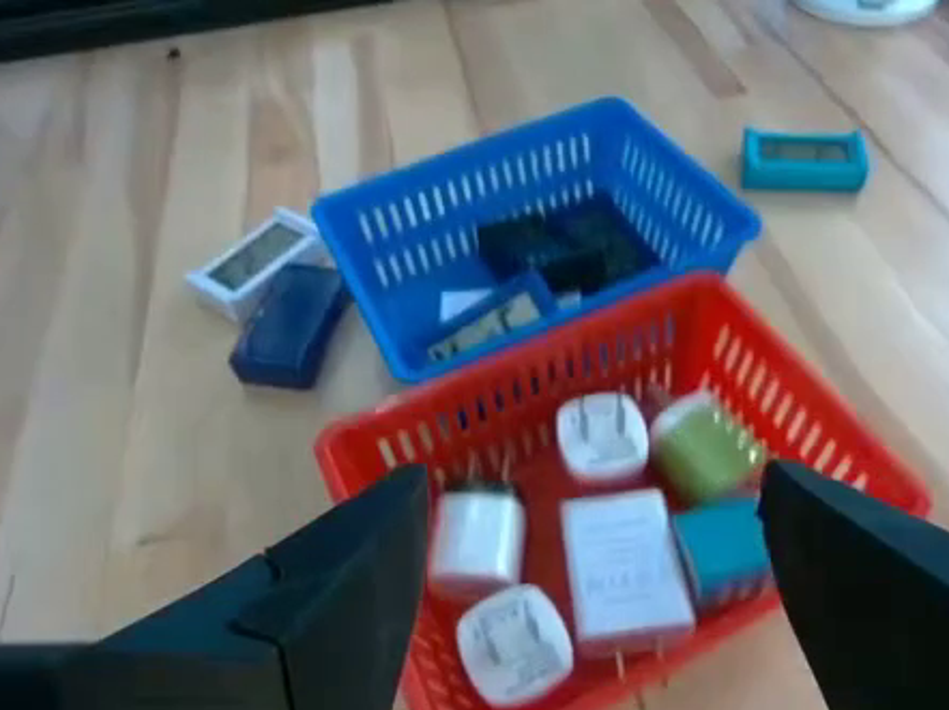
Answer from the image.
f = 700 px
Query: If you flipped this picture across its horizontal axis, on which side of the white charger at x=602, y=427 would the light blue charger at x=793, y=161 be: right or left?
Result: right
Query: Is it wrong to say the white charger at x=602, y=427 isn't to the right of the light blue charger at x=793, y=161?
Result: no
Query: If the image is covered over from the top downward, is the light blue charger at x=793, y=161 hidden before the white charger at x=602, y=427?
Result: yes
